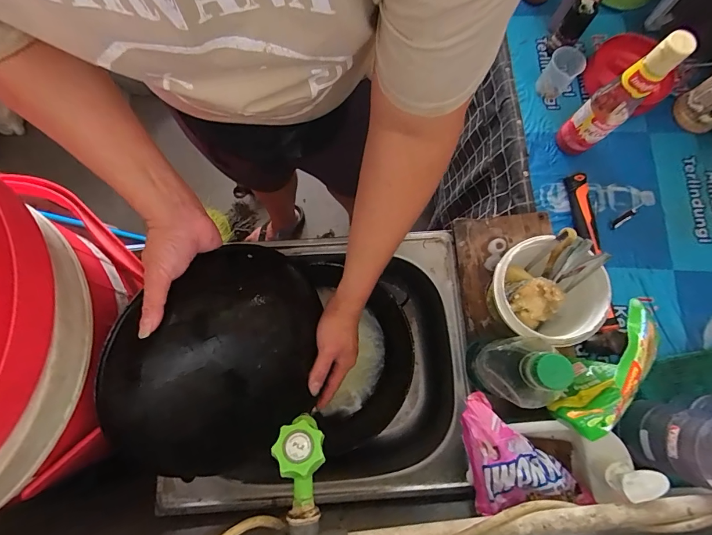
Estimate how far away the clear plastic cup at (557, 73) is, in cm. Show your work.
Edge pixels: (579, 49), (538, 95)
Real size ~ 10.7 cm
Size in the image = sqrt((579 - 538)**2 + (95 - 49)**2) = 62 px
Focal length ~ 370 px
Distance = focal length * real size / size in the image = 370 * 10.7 / 62 = 63.9 cm
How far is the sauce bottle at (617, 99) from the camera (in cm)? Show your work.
Edge pixels: (564, 152), (686, 30)
Real size ~ 25.3 cm
Size in the image = sqrt((686 - 564)**2 + (152 - 30)**2) = 173 px
Distance = focal length * real size / size in the image = 370 * 25.3 / 173 = 54.1 cm
